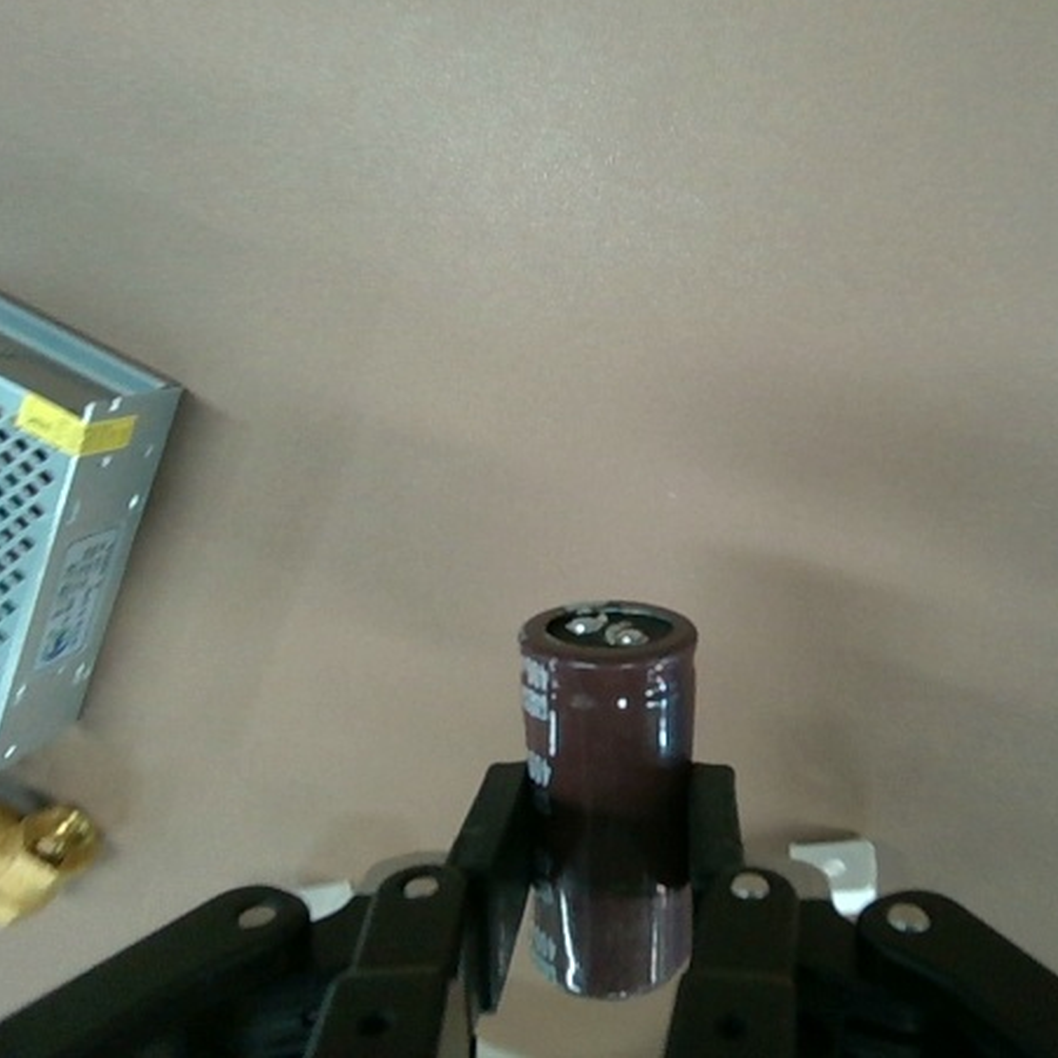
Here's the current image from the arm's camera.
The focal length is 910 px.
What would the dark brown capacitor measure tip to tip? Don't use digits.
Three inches
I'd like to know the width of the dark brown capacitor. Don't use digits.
One inch
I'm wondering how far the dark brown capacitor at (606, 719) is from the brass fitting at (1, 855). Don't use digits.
Eleven inches
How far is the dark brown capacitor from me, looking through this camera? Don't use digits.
Six inches
